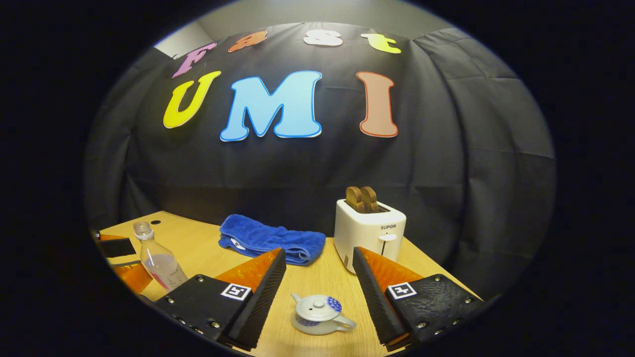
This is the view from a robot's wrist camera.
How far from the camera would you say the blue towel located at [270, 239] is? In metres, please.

About 0.433 m.

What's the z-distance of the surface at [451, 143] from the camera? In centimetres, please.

Its depth is about 42.6 cm.

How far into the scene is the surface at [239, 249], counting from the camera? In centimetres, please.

Depth: 37.8 cm.

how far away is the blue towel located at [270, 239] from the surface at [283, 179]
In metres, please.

0.220 m or so.

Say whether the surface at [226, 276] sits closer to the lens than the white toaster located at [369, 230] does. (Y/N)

Y

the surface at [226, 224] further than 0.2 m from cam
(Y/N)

Y

